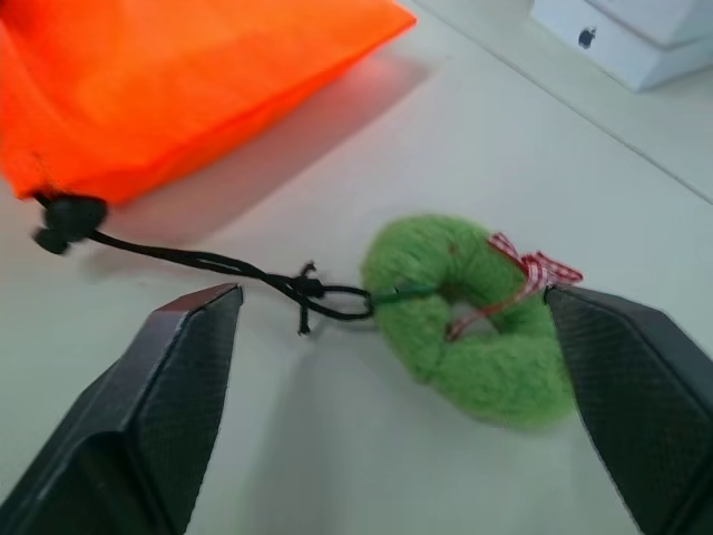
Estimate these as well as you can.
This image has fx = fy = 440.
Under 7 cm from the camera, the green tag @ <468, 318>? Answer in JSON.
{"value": false}
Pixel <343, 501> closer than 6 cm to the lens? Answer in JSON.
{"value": false}
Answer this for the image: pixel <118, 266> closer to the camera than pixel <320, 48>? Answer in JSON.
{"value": true}
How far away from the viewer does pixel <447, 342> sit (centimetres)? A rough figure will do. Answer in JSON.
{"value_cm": 13}
